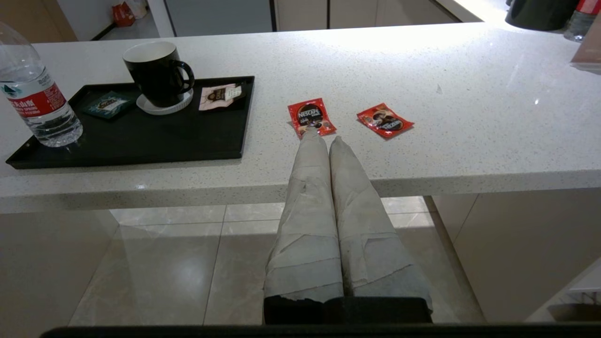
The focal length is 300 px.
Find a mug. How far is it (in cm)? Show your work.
Location: (155, 66)
Edges: (138, 86), (178, 58)
Size in pixels = √((178 − 138)² + (86 − 58)²) = 49 px
Physical size ≈ 8.8 cm
Distance = focal length × physical size ÷ size in pixels = 300 × 8.8 ÷ 49 = 53.9 cm
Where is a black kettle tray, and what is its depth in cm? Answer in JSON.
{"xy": [138, 137], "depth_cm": 50.8}
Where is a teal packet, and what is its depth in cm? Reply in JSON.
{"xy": [113, 102], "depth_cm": 58.0}
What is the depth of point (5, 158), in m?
0.482
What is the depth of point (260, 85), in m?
0.632
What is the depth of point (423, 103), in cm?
56.1
